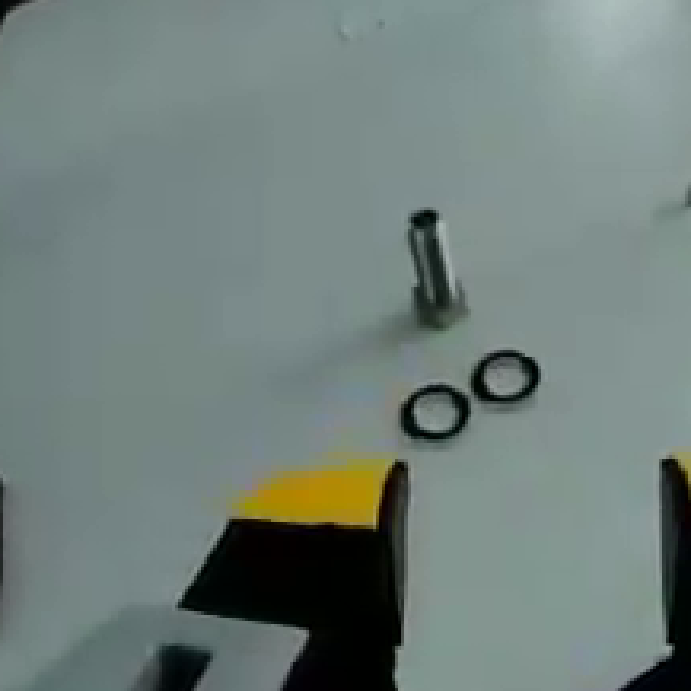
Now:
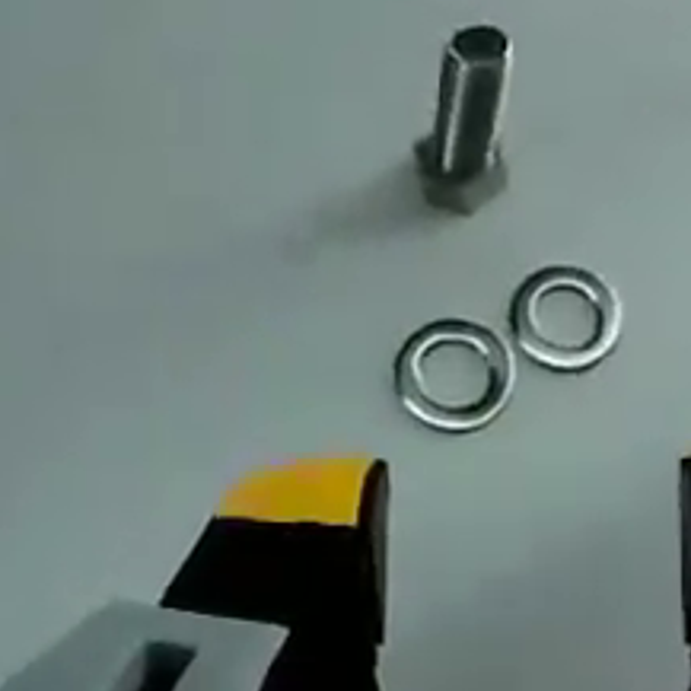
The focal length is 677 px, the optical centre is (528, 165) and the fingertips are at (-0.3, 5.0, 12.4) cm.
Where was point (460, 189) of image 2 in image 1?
[438, 313]
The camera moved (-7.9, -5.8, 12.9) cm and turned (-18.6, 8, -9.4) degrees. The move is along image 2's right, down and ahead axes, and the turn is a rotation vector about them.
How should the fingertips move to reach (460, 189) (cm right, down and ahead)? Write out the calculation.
In image 1: (438, 313)
Lens distortion: small
Corrected for the turn = (438, 313) rotated by (18.6, -8, 9.4) degrees = (336, 67)
Shift in x = 336 - 460 = -124 px
Pixels from centre = 336 - 528 = -192 px
Depth = (focal length * move right - pixels from centre * move ahead) / shift = (677 * (-7.9) - (-192) * 12.9) / (-124) = (-5348.3 - (-2476.8)) / (-124) = -2871.5 / (-124) = 23.2 cm
Right of the camera = (x - centre x) * depth / focal length = (460 - 528) * 23.2 / 677 = -2.3 cm
Down from the camera = (y - centre y) * depth / focal length = (189 - 165) * 23.2 / 677 = 0.8 cm
From the fingertips = (right, down, depth) - fingertips = (-2.3, 0.8, 23.2) - (-0.3, 5.0, 12.4) = (-2.0, -4.2, 10.8) cm
Between the fingers? no
